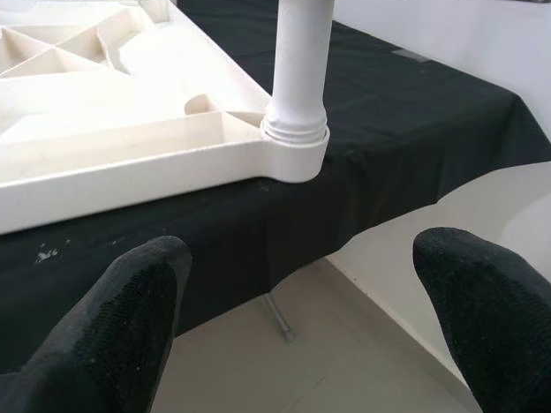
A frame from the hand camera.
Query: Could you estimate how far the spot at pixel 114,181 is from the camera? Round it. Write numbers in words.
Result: twenty-five centimetres
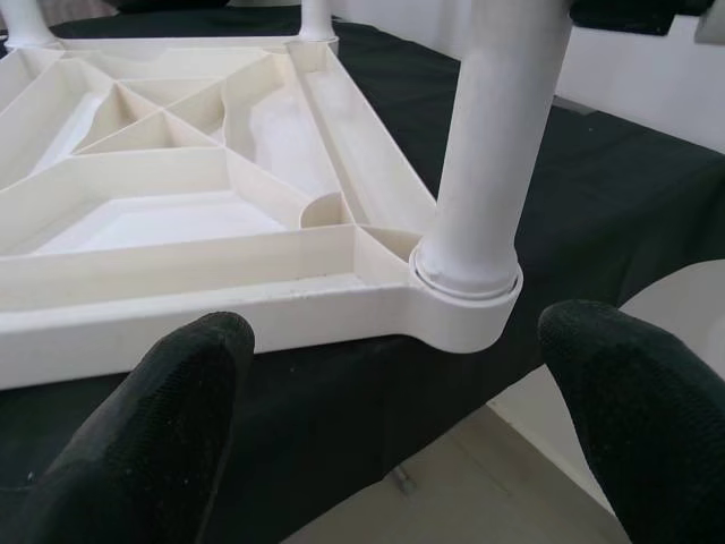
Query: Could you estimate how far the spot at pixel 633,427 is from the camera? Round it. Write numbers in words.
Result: seven centimetres
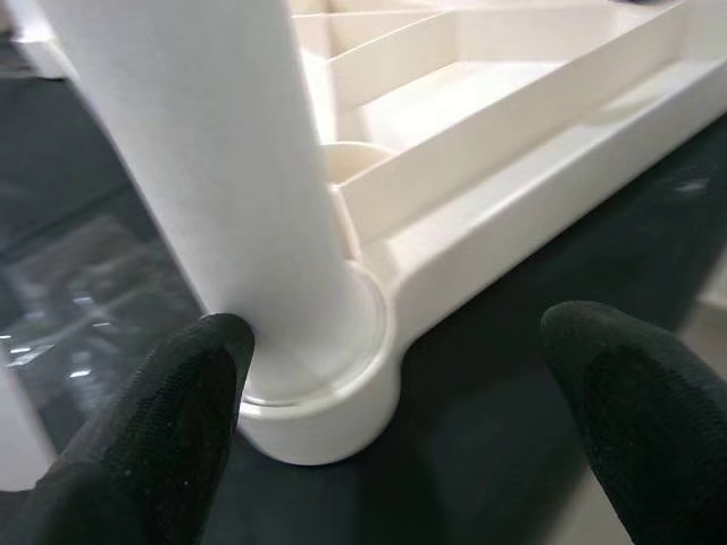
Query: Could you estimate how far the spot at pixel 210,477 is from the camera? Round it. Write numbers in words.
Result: seven centimetres
